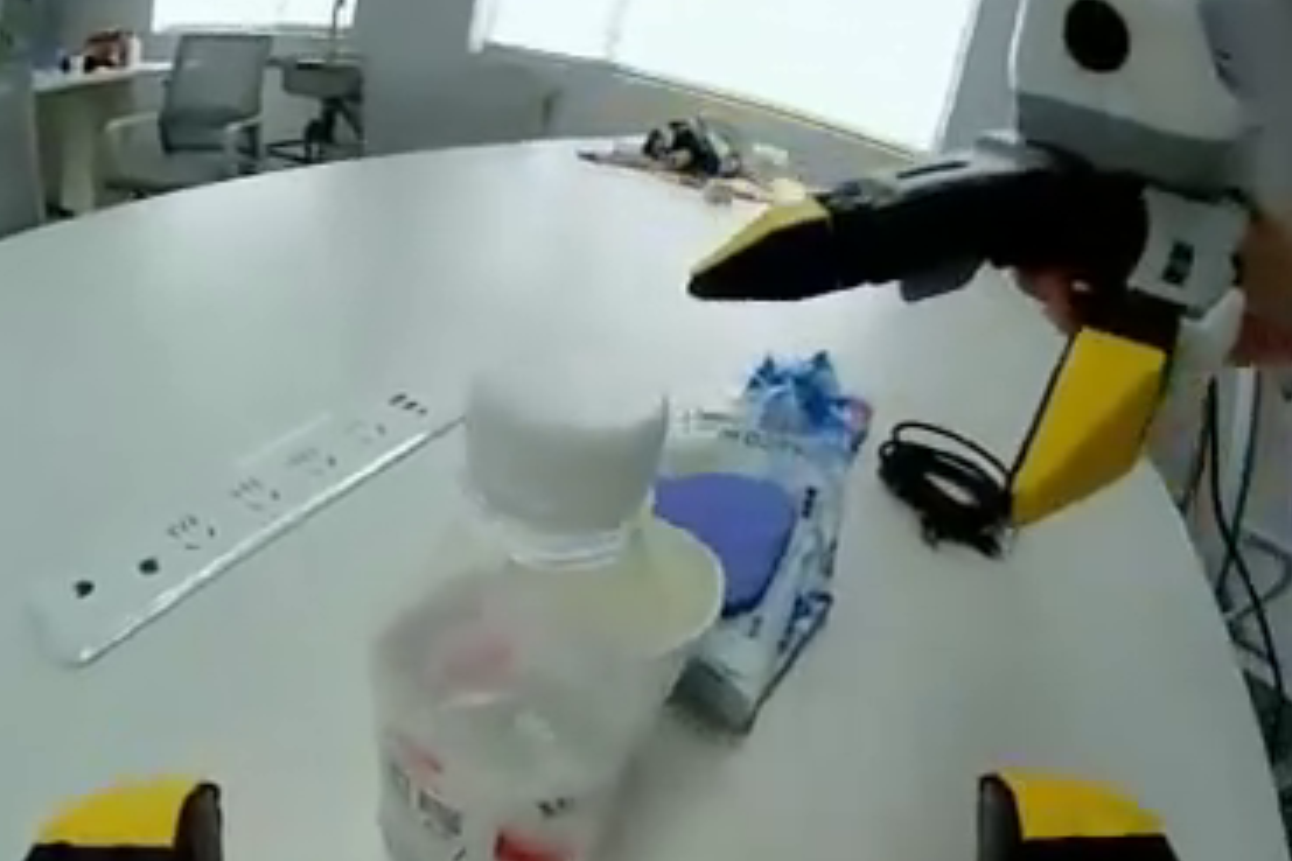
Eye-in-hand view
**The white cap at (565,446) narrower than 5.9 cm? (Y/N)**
Y.

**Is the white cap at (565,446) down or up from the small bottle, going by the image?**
Up.

